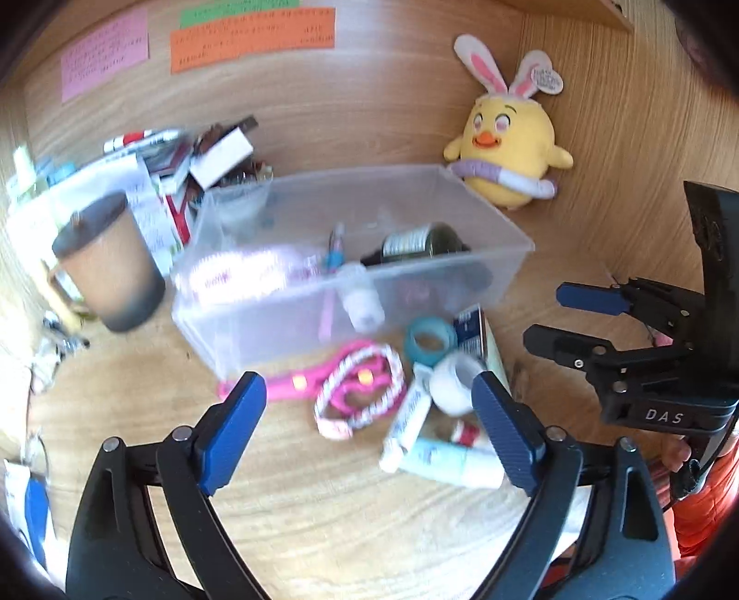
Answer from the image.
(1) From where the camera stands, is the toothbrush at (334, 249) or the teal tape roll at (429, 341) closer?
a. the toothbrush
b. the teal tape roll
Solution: b. the teal tape roll
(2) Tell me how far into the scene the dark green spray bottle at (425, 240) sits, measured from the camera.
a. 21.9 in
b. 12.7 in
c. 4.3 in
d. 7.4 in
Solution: d. 7.4 in
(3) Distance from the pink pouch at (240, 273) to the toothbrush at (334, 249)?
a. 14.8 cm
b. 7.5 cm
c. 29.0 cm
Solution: a. 14.8 cm
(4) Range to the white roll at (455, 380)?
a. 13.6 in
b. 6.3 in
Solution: b. 6.3 in
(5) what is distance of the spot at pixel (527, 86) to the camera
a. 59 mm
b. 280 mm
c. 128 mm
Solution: b. 280 mm
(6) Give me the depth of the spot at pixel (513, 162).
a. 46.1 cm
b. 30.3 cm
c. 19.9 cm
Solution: b. 30.3 cm
